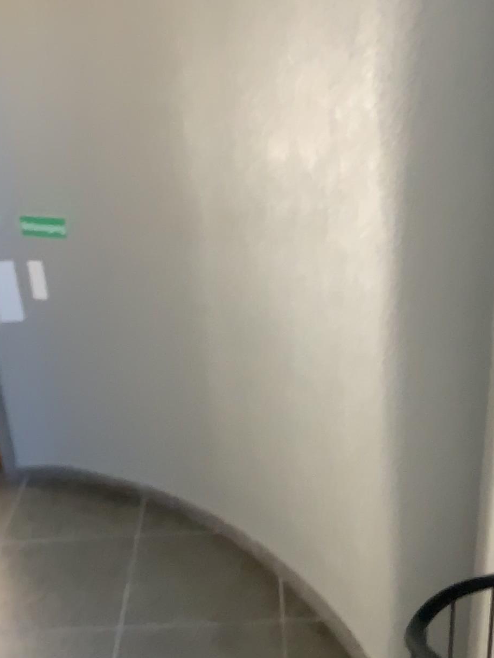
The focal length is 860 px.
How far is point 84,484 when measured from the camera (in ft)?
15.9

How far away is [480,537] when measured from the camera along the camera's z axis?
115 inches

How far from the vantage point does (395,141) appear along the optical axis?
2561 millimetres

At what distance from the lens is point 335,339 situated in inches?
125

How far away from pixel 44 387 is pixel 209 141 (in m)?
1.93

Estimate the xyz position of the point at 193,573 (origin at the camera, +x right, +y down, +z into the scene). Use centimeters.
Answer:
(-25, 117, 405)

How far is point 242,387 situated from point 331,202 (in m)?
1.19

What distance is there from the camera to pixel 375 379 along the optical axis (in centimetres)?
296

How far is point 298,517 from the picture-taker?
3.79 m

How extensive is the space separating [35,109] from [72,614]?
2.35 metres

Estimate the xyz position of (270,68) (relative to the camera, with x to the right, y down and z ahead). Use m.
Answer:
(0.08, -0.91, 3.12)

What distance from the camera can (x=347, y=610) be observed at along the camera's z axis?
3551 mm

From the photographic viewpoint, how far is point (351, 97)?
2715 mm

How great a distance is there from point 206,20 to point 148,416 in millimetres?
1999

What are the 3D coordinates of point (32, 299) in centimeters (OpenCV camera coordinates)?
(-114, -16, 457)

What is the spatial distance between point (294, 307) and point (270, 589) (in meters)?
1.38

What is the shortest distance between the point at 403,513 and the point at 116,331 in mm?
1949

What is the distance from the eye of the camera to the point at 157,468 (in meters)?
4.59
